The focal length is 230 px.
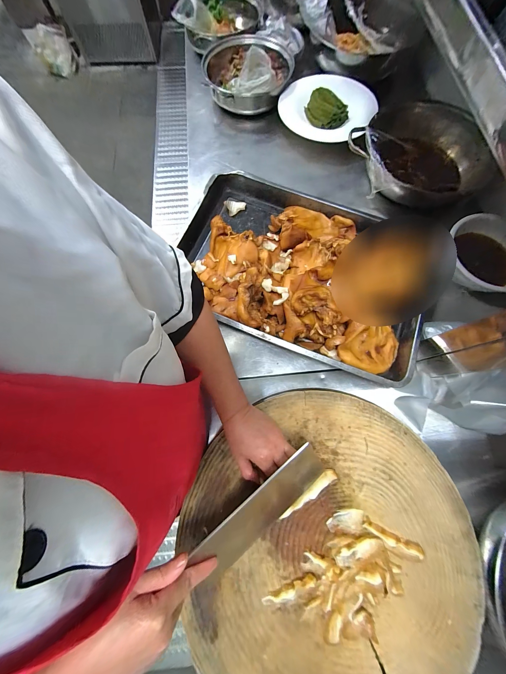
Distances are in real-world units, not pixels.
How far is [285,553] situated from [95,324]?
434 millimetres

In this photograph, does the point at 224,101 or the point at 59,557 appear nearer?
the point at 59,557

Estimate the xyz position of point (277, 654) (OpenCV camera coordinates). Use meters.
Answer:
(0.035, 0.458, 0.329)

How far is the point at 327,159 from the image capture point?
0.680 meters

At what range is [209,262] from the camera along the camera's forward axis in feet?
1.850

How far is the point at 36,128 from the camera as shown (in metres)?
0.126

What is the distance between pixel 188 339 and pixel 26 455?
0.694ft

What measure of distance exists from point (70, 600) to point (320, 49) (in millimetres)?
1316

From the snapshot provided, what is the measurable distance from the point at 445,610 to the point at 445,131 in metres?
1.036

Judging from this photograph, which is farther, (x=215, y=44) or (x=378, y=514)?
(x=215, y=44)

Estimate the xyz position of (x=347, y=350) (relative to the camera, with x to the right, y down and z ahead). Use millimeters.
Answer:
(203, 30, 491)

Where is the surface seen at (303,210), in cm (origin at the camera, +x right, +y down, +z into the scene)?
(13.1, -33.1, 59.4)

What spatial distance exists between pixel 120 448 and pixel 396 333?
580 millimetres

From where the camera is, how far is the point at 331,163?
2.231ft

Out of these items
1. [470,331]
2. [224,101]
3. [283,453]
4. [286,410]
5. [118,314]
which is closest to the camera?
[118,314]

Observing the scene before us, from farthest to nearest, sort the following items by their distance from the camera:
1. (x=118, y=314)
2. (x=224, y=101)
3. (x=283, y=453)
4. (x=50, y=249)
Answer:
(x=224, y=101) > (x=283, y=453) > (x=118, y=314) > (x=50, y=249)

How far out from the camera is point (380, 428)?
1.328 ft

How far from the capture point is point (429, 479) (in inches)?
15.09

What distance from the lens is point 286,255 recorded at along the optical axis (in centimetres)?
54.1

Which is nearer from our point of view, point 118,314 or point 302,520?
point 118,314

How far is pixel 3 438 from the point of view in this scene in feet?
0.348

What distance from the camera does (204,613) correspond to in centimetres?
33.2

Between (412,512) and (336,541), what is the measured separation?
136 millimetres
